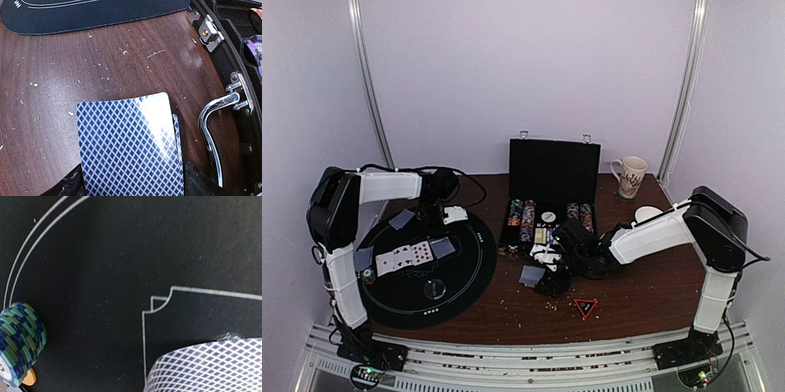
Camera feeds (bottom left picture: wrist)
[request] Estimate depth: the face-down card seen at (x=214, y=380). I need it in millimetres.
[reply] About 95 mm.
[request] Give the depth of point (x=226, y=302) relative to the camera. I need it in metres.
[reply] The depth is 0.081 m.
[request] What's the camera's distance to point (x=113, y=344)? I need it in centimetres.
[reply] Somewhere near 11.5 cm.
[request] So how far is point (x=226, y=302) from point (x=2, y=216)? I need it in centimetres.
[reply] approx 14.4 cm
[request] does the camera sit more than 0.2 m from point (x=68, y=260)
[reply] No
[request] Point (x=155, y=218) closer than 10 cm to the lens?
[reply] Yes
